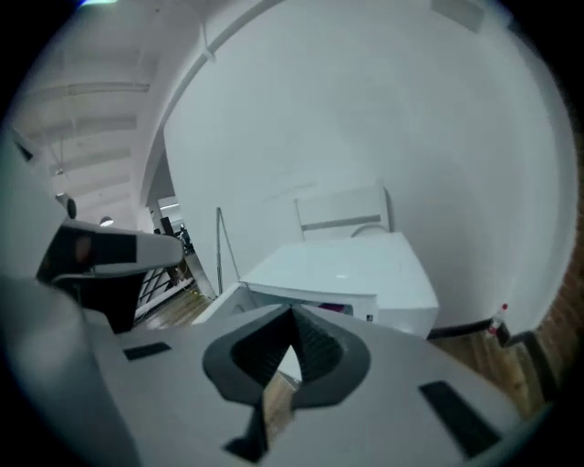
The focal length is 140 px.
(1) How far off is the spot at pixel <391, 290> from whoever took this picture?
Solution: Around 190 millimeters.
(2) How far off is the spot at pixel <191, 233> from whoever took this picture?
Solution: Around 1178 millimeters.
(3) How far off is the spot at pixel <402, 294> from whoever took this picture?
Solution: Around 173 millimeters.
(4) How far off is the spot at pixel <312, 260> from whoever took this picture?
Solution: Around 381 millimeters.
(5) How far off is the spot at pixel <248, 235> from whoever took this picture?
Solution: Around 790 millimeters.
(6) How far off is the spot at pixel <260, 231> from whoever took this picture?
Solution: Around 732 millimeters.
